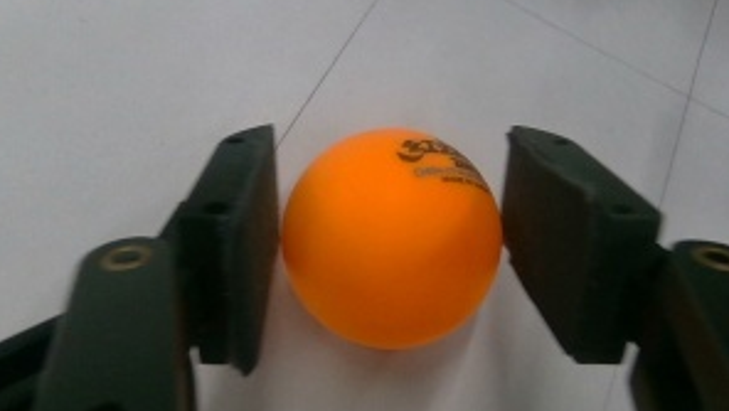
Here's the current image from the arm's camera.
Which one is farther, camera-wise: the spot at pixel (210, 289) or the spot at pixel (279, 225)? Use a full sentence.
Of the spot at pixel (210, 289) and the spot at pixel (279, 225), the more distant from the viewpoint is the spot at pixel (279, 225).
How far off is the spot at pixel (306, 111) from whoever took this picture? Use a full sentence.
From the viewpoint of this photo, the spot at pixel (306, 111) is 13.2 cm away.
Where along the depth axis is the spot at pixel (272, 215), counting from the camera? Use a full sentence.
Looking through the camera, the spot at pixel (272, 215) is about 9.6 cm away.
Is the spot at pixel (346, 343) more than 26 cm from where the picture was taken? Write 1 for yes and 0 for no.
0
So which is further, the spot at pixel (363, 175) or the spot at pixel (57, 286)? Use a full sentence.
Comparing how far the spot at pixel (363, 175) and the spot at pixel (57, 286) are from the camera, the farther is the spot at pixel (57, 286).
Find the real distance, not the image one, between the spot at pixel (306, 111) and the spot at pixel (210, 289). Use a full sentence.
The segment joining the spot at pixel (306, 111) and the spot at pixel (210, 289) has a length of 6.6 cm.
